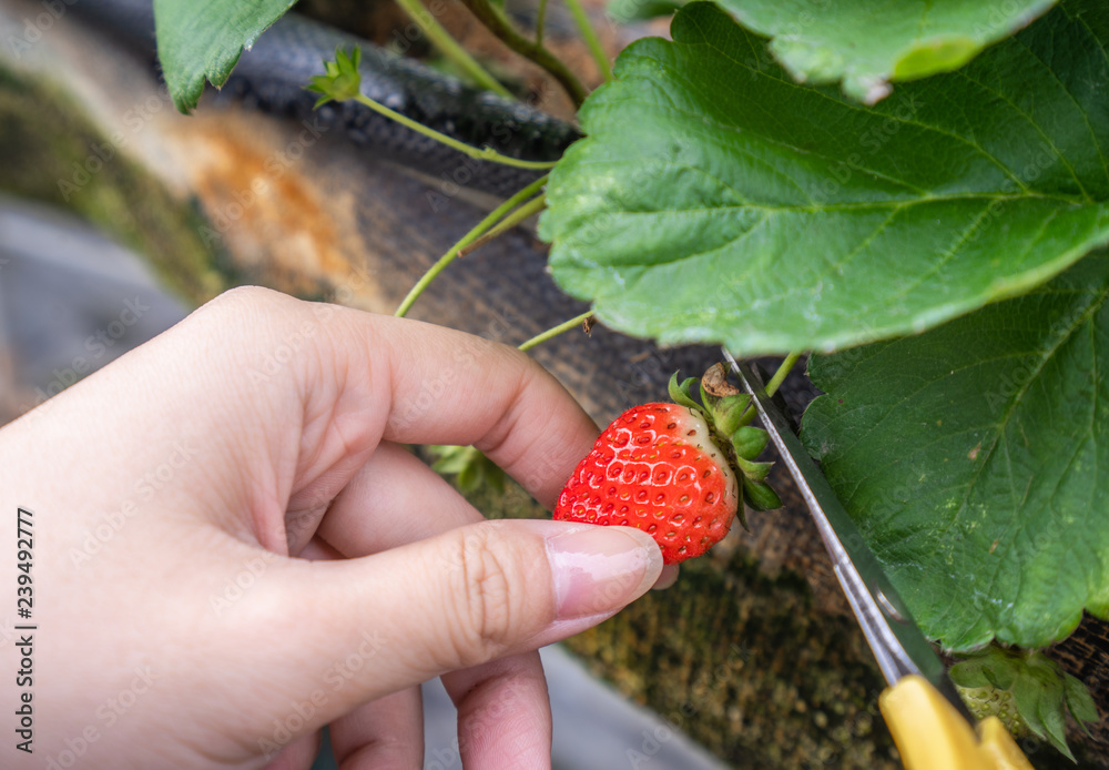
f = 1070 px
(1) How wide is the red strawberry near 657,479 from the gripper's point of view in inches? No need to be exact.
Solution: Looks like 1 inch.
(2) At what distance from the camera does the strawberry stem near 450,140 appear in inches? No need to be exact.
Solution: It's roughly 8 inches from the lens.
